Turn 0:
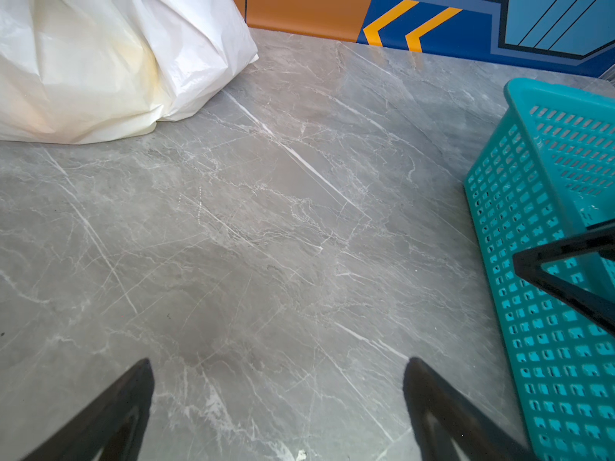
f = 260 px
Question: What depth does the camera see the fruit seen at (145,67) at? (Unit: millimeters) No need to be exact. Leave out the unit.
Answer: 223

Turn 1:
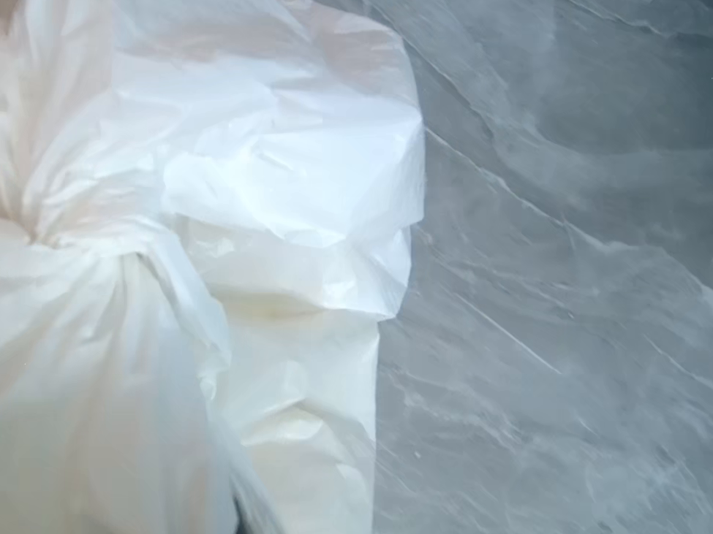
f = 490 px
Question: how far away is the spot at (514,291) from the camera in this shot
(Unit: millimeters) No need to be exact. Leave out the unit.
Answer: 306

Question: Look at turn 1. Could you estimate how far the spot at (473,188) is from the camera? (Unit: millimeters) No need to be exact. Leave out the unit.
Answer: 312

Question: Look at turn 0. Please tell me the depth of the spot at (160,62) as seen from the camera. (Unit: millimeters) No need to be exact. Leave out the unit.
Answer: 226

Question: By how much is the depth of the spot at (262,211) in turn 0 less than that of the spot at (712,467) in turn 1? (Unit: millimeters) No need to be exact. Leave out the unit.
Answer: 61

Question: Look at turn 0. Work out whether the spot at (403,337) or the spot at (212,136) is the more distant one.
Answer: spot at (212,136)

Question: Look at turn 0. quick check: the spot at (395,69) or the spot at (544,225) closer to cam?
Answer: spot at (544,225)

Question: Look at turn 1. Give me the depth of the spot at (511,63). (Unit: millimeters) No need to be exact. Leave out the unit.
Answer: 343

